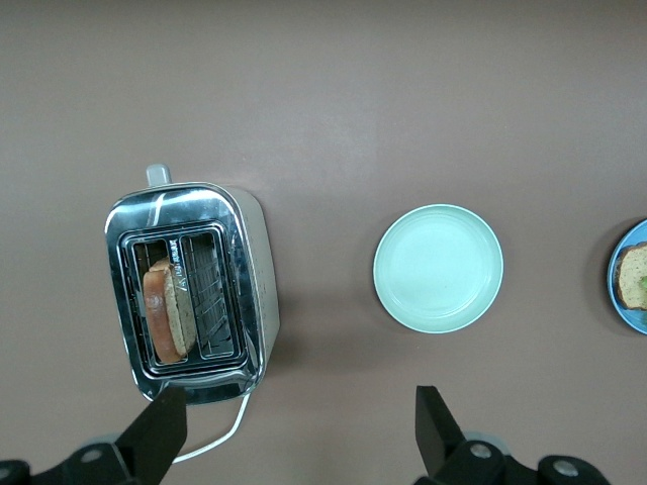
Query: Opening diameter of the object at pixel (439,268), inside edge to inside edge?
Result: 18.5 centimetres.
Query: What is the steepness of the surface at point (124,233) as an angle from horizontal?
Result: 7 deg.
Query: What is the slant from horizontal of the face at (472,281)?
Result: 3 deg.
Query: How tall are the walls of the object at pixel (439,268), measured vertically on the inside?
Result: 1.4 centimetres.
